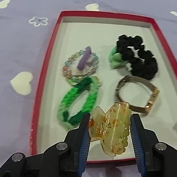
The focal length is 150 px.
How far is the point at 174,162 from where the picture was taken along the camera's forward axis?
0.061m

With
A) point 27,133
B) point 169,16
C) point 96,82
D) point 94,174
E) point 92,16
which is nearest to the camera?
point 94,174

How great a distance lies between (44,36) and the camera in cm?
27.1

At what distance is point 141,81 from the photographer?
22.3 centimetres

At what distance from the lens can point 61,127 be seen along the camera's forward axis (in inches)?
7.37

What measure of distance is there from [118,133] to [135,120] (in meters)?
0.015

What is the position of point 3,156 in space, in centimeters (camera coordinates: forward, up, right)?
(15.3, -8.4, -10.7)

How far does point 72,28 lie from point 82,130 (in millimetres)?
254

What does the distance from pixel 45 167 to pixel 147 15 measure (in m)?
0.395

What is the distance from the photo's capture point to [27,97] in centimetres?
20.4

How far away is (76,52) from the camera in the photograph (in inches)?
10.16

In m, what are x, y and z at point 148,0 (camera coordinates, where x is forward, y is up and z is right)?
(0.365, 0.258, 0.169)

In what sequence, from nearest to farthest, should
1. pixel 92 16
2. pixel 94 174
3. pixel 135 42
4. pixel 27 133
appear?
pixel 94 174, pixel 27 133, pixel 135 42, pixel 92 16

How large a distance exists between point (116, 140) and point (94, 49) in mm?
196

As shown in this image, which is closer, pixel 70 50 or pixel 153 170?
pixel 153 170

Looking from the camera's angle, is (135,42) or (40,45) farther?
(40,45)

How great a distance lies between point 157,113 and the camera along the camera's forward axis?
20.0cm

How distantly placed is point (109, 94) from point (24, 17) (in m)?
0.252

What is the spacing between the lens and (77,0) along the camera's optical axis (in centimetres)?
34.9

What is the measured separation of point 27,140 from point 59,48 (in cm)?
16.7

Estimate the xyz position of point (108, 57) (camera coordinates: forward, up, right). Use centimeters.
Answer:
(25.8, 5.3, 3.4)

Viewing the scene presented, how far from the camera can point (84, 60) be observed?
22.6cm

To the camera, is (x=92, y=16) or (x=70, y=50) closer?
(x=70, y=50)
